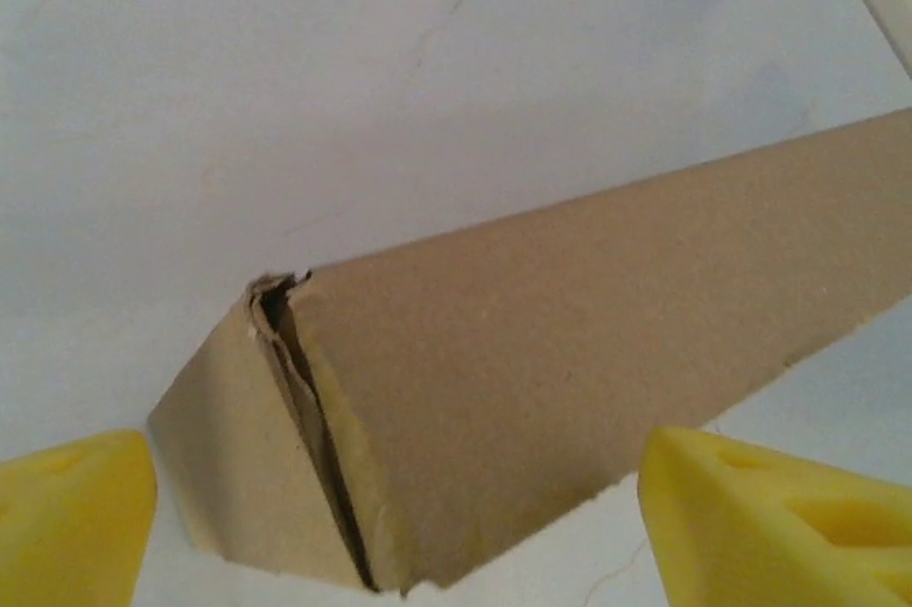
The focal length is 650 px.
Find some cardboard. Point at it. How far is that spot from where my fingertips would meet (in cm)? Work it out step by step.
Where the fingertips would meet: pixel (396, 461), depth: about 9.4 cm
Cardboard: pixel (471, 379), depth: about 11.9 cm
Ahead = object depth - fingertip depth = 11.9 - 9.4 = 2.5 cm
Right of the fingertips: about 1.4 cm
Down from the fingertips: about -0.6 cm
Total distance = sqrt(ahead^2 + right^2 + down^2) = sqrt(2.5^2 + 1.4^2 + (-0.6)^2) = 2.9 cm
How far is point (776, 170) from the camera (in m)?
0.188
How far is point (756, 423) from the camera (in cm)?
35.2
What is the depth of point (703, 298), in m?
0.151
